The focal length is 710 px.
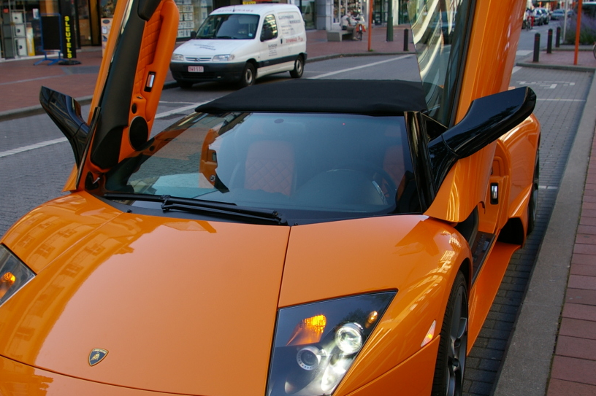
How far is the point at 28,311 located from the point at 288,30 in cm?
1695

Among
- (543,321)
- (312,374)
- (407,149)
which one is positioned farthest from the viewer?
(543,321)

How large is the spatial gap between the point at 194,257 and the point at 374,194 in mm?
844

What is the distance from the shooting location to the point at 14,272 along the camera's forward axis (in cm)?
259

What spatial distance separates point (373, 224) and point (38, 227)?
1.37 metres

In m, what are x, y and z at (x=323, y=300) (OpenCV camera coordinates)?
(0.08, 0.33, 2.27)

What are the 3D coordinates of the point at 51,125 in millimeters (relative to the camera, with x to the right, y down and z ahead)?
(-4089, -1200, 11568)

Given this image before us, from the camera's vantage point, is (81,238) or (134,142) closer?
(81,238)

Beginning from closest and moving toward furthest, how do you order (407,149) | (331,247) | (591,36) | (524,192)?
(331,247) < (407,149) < (524,192) < (591,36)

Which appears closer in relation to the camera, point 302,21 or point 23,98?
point 23,98

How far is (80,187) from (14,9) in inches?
921

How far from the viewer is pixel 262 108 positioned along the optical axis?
3.50 meters

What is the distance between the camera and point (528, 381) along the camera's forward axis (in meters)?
3.07

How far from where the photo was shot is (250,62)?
55.2 feet

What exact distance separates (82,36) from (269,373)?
3057 centimetres

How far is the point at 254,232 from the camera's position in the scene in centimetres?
263

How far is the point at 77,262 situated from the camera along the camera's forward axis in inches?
101

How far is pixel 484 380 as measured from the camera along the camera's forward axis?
10.7ft

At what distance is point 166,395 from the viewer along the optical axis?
1.99 metres

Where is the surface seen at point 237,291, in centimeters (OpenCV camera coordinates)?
(-20, 31, 233)

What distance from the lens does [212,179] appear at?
3.13 meters

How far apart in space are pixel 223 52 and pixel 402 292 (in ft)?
47.0

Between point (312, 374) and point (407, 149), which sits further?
point (407, 149)
